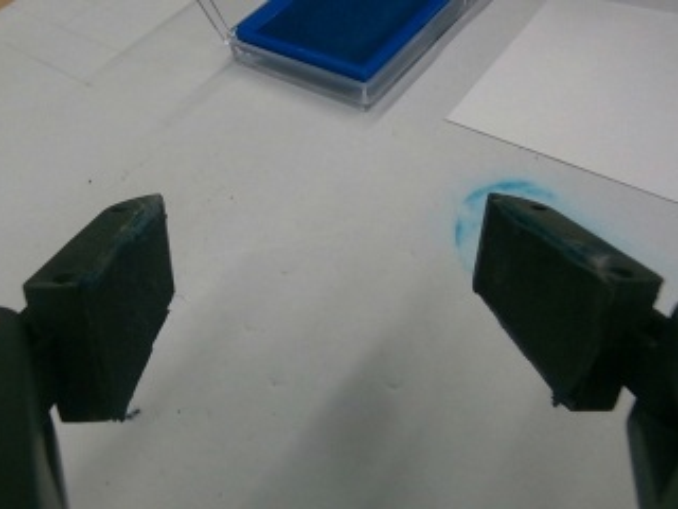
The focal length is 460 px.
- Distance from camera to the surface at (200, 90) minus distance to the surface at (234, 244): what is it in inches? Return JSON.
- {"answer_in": 2.3}
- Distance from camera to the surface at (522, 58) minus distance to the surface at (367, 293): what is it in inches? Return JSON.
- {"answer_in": 2.3}
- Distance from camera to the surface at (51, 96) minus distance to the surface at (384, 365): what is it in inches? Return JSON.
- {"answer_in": 4.1}
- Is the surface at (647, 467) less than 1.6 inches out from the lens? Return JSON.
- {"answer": false}
